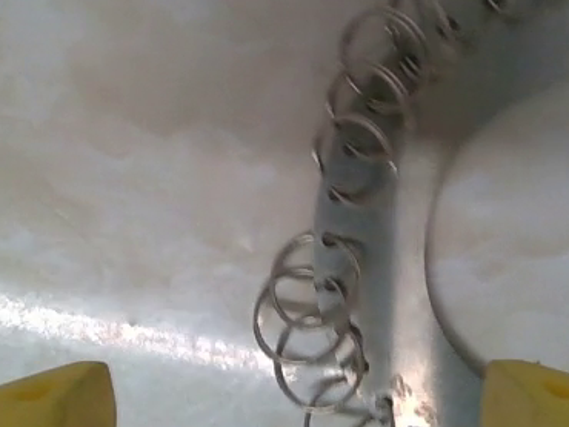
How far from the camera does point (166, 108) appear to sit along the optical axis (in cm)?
14.3

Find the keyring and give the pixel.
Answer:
(400, 248)

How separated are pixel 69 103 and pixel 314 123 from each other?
59mm

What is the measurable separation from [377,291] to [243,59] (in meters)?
0.065

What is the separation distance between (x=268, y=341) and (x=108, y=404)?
0.067 m

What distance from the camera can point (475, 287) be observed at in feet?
0.491

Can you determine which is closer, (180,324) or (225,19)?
(225,19)

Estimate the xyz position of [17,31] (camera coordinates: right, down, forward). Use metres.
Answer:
(-0.063, -0.043, 0.141)

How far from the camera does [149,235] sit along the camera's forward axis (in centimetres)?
15.3

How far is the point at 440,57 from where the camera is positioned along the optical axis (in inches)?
5.28

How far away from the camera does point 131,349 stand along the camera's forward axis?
162mm

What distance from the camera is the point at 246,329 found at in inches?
6.21

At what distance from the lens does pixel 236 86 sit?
0.460ft

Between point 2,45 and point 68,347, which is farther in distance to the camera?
point 68,347

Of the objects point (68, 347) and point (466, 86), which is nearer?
point (466, 86)

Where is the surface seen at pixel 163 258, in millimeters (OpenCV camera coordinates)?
(-30, 11, 154)

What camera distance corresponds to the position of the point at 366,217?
0.481 ft

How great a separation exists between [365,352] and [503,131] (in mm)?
65
